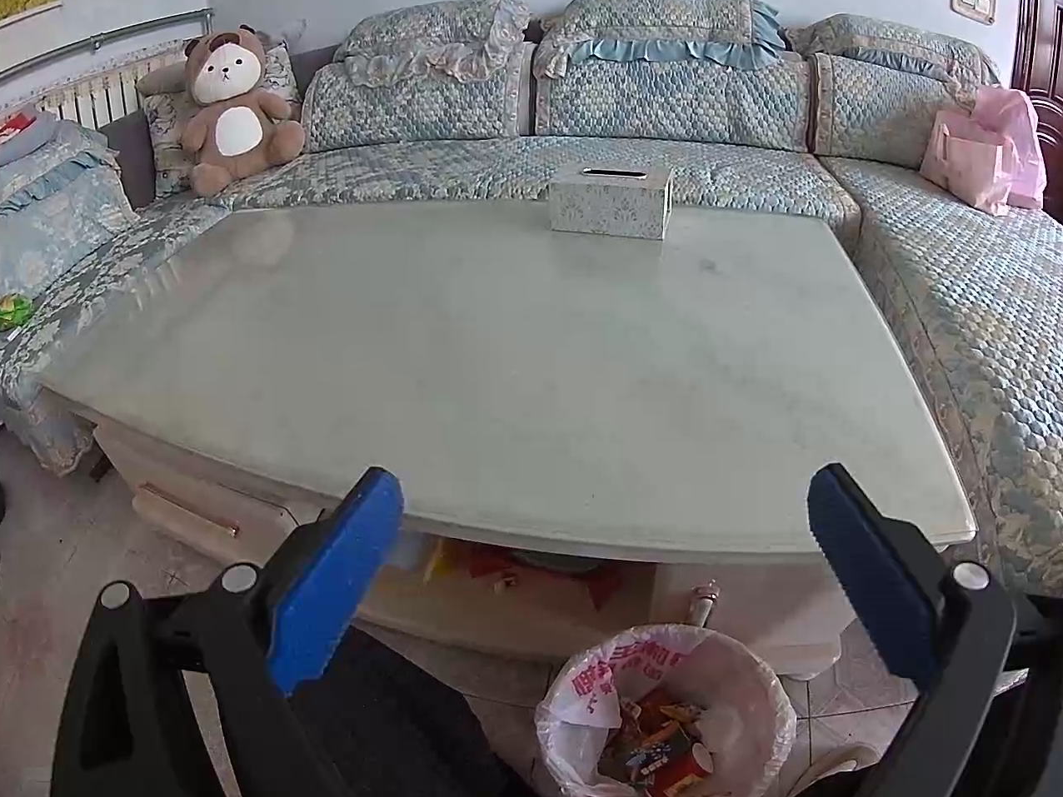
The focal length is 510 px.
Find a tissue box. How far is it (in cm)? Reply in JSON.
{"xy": [611, 203], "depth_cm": 77.3}
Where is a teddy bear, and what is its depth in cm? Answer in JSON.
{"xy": [232, 112], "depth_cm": 136.7}
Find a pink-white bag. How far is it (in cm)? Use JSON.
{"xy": [971, 161], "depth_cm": 113.6}
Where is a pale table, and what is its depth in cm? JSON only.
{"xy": [477, 349], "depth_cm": 56.0}
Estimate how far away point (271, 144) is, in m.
1.498
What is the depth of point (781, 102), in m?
1.467
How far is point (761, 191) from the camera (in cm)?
115.6
